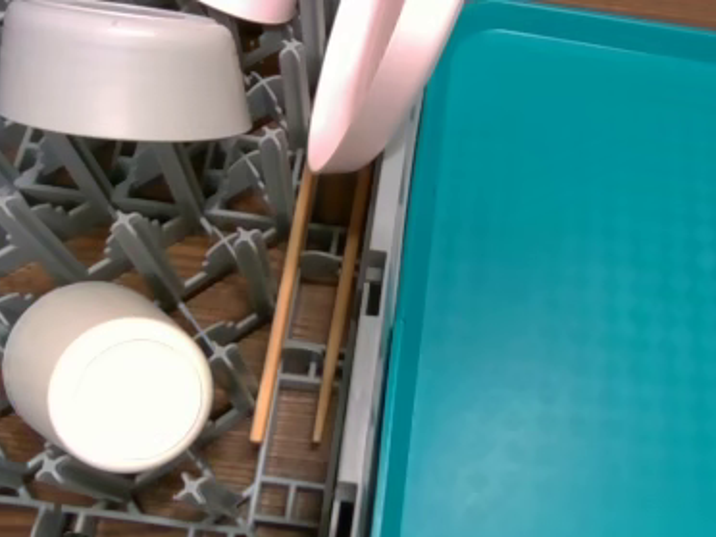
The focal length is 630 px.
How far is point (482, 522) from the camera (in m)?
0.323
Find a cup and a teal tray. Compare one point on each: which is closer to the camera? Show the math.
Cup: at (106, 376), depth ≈ 21.6 cm
Teal tray: at (655, 407), depth ≈ 35.2 cm
Comparison: 21.6 < 35.2
Closer to the camera: cup
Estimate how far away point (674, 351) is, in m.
0.364
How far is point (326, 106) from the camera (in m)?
0.338
